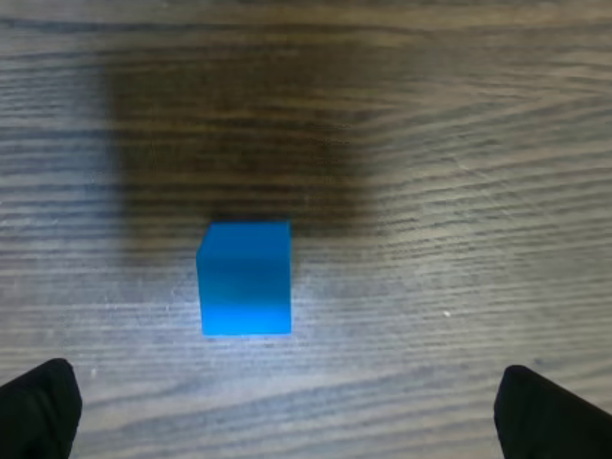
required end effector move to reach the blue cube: Left by 1cm; up by 1cm; forward by 3cm
